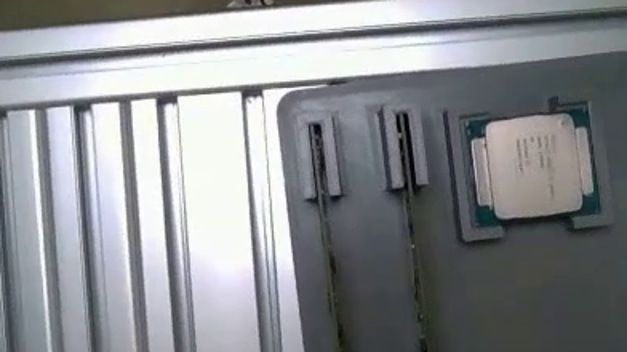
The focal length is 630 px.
How far does the camera sit from the square silver processor chip?
=> Around 26.2 cm.
Looking at the square silver processor chip, how wide is it?
=> Around 4.3 cm.
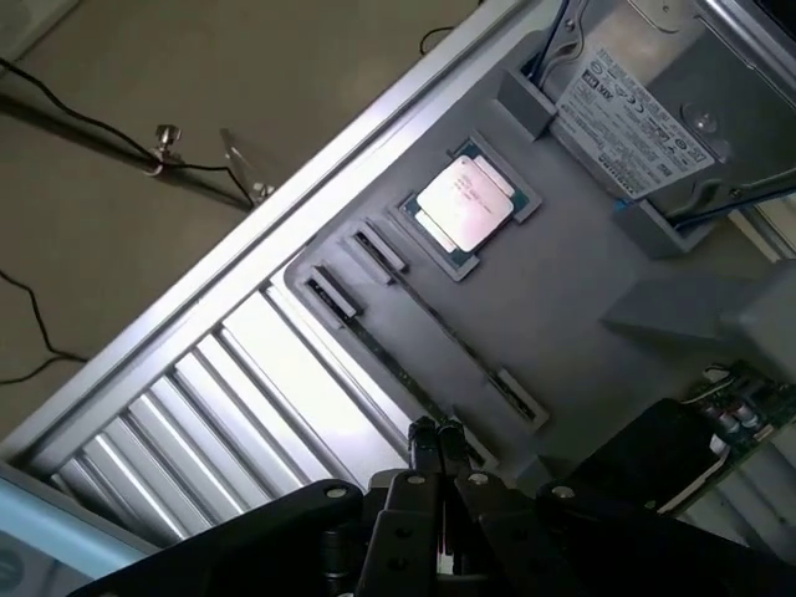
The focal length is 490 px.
How far does the camera sit from the square silver processor chip?
=> Around 26.3 cm.
